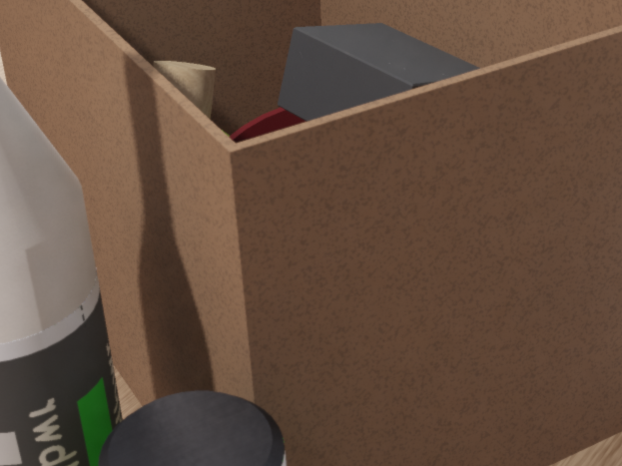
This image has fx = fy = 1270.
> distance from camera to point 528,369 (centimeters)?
56 centimetres.
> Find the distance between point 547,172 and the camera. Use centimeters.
51 centimetres.
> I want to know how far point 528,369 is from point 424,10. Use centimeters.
21 centimetres.
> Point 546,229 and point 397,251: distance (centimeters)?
7 centimetres.
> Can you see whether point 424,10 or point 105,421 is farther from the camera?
Point 424,10.
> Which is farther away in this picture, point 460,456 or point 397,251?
Point 460,456.
